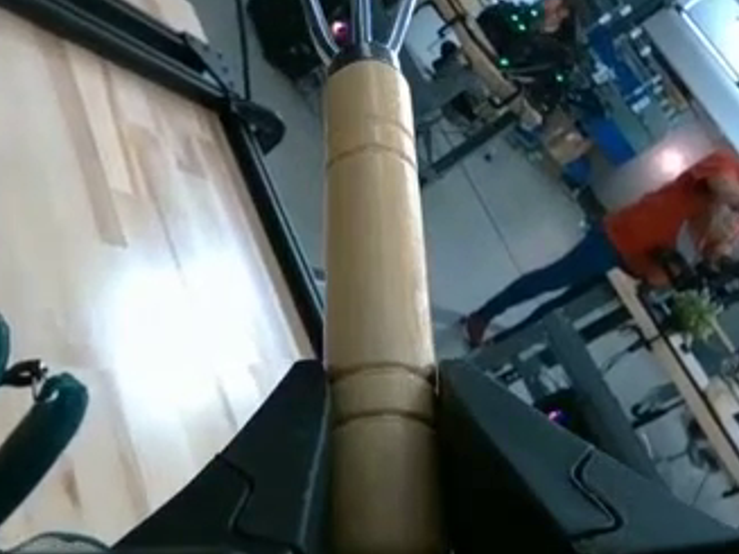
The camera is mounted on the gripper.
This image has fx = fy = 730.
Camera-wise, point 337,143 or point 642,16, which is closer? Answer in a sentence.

In this photo, of point 337,143 and point 642,16, the one closer to the camera is point 337,143.

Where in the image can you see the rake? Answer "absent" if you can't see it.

369,304

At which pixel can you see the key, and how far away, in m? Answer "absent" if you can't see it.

absent

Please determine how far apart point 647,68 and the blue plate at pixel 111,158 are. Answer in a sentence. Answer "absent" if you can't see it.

absent

